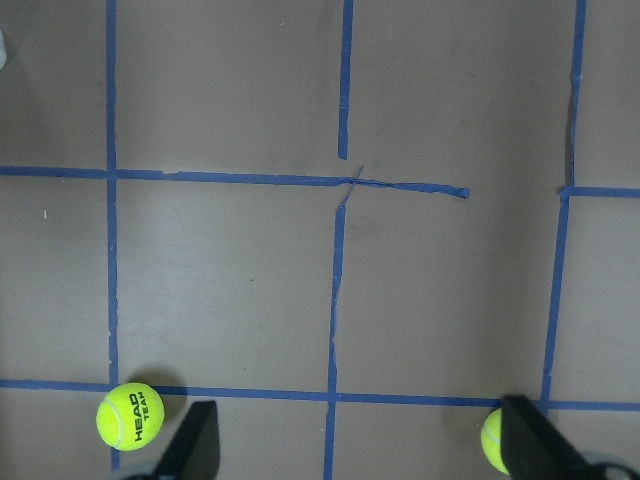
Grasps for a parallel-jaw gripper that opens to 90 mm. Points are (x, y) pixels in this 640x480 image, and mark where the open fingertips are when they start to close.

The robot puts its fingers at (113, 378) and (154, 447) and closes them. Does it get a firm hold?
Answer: Yes

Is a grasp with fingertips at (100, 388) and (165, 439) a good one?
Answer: Yes

